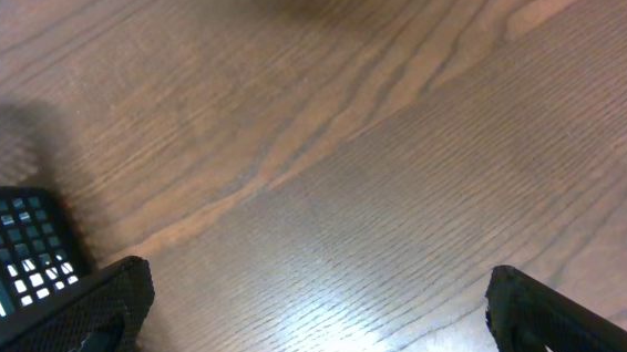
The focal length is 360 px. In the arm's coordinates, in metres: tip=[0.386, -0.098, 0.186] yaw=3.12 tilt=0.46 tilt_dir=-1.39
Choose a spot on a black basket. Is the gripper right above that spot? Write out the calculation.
Black basket: at (23, 247)
Where the gripper would land: (342, 207)
Offset right in the picture ≈ -0.230 m
Offset up in the picture ≈ -0.028 m
Picture right, in the arm's axes = (cos(yaw), sin(yaw)) = (cos(3.12), sin(3.12)) = (-1.000, 0.022)
Picture up, in the arm's axes = (-sin(yaw), cos(yaw)) = (-0.022, -1.000)
Move = offset right · picture right + offset up · picture up = -0.230 · (-1.000, 0.022) + (-0.028) · (-0.022, -1.000) = (0.231, 0.023) m
Target = tip + move = (0.386, -0.098) + (0.231, 0.023) = (0.617, -0.075) m
Length of the move = √(0.231² + 0.023²) = 0.232 m
Lined up (within 0.02 m)? 0.232 ≥ 0.02, so no
